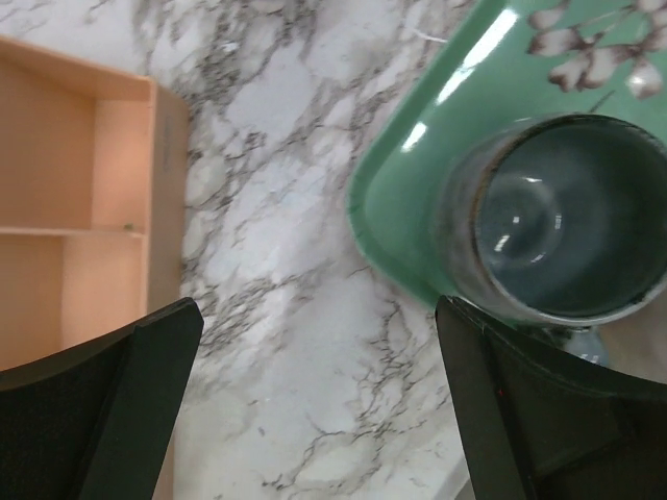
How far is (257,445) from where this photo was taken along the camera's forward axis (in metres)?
0.26

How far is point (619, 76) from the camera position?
0.23 metres

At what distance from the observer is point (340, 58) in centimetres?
24.3

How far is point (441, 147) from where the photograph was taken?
23.8 cm

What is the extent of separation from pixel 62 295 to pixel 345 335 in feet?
0.56

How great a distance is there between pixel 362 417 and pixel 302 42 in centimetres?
23.3

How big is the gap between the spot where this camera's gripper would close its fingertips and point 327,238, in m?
0.11

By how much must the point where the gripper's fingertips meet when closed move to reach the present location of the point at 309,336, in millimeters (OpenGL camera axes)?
(-11, -32, -107)

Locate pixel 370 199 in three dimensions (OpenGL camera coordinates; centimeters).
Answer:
(2.0, 3.3, -24.3)

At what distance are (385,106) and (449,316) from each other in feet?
0.50

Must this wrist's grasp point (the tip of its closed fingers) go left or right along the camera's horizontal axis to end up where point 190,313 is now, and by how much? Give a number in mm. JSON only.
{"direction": "left", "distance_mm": 43}

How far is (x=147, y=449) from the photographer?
0.11 metres

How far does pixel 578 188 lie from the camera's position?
0.681 ft

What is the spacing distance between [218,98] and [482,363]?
0.22 metres

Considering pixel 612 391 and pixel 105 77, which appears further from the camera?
pixel 105 77

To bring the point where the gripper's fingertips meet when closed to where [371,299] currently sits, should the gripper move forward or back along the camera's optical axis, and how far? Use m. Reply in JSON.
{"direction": "forward", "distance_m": 0.102}

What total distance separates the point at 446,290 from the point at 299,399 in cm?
11.5

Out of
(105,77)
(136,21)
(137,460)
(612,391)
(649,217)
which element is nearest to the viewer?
(612,391)

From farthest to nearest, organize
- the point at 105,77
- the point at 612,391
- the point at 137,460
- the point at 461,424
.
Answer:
1. the point at 105,77
2. the point at 461,424
3. the point at 137,460
4. the point at 612,391

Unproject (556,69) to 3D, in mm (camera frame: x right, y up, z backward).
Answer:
(124, 106, -229)

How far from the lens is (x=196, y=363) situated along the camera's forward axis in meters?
0.26

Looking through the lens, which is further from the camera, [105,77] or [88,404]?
[105,77]

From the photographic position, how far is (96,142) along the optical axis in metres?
0.26

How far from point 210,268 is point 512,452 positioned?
210mm

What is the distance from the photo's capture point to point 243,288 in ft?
0.84

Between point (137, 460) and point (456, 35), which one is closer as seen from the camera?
point (137, 460)

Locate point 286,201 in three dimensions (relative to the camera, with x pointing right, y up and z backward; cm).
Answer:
(-3.2, 3.3, -25.1)
